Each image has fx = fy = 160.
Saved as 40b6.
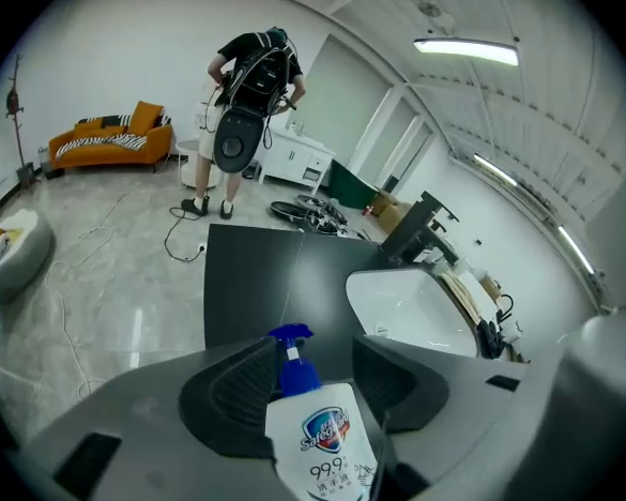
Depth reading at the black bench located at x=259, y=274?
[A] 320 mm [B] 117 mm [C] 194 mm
C

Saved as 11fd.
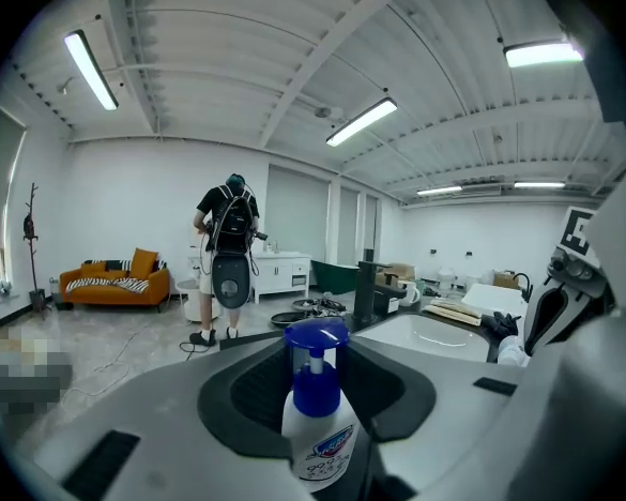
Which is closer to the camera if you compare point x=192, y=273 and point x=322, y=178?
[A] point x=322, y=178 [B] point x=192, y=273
B

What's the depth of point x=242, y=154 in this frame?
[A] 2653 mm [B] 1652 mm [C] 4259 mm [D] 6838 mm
A

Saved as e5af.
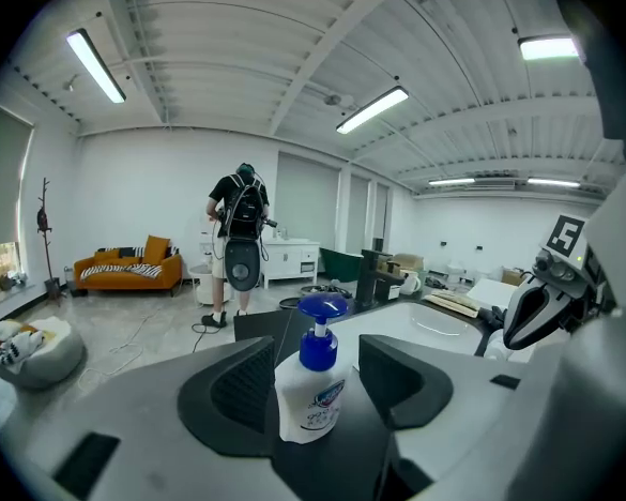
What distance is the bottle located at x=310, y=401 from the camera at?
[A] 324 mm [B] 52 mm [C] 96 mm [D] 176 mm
C

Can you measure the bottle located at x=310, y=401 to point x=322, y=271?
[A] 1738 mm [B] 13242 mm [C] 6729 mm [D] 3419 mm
D

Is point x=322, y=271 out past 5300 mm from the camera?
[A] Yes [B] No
B

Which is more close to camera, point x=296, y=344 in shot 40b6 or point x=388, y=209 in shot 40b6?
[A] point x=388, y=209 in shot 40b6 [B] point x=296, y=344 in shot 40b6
B

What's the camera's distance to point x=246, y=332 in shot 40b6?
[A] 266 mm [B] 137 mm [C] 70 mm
B

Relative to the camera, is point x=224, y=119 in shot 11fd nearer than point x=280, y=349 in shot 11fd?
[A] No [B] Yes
A

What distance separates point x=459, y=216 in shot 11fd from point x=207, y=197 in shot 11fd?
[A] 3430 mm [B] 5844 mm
B

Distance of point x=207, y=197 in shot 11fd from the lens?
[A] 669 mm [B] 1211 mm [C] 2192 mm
B

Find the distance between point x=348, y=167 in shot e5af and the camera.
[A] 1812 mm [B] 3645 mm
B

